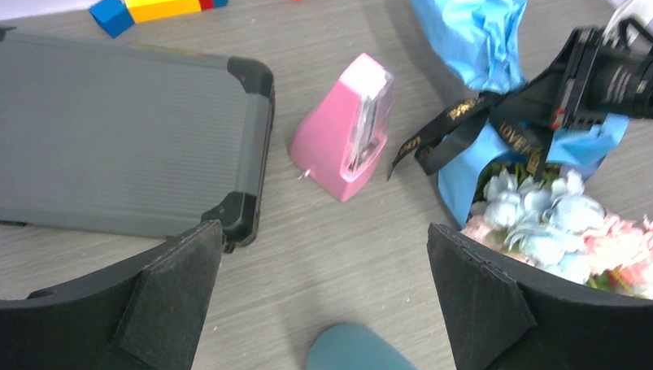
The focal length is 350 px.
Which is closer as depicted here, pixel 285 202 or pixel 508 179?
pixel 508 179

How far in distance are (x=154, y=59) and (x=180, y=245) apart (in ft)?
1.151

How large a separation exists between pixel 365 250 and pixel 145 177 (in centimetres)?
27.2

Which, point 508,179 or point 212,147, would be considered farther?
point 508,179

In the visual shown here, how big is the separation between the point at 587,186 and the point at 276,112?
0.483 m

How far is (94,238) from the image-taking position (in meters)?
0.425

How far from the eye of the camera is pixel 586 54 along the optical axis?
1.079 ft

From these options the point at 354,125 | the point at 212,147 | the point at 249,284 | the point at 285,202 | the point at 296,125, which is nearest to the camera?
the point at 354,125

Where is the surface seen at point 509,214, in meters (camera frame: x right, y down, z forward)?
(0.200, 0.032, 0.380)

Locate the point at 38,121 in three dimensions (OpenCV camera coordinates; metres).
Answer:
(-0.293, -0.065, 0.357)

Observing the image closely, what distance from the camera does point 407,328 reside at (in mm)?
438

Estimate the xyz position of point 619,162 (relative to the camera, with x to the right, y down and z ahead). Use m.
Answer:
(0.466, -0.036, 0.548)

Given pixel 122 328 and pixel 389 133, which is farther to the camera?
pixel 389 133

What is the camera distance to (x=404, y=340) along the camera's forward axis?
0.434m

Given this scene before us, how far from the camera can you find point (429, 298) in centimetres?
45.2

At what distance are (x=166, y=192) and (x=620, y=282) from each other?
523 millimetres

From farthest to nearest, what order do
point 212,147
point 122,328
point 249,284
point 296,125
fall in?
1. point 296,125
2. point 249,284
3. point 212,147
4. point 122,328

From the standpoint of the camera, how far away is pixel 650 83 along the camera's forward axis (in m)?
0.299

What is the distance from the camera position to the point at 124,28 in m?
0.504

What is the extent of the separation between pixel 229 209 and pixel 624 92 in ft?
1.270

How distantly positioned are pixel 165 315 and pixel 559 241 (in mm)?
375

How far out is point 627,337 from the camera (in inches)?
2.00

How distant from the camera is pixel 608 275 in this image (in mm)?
412
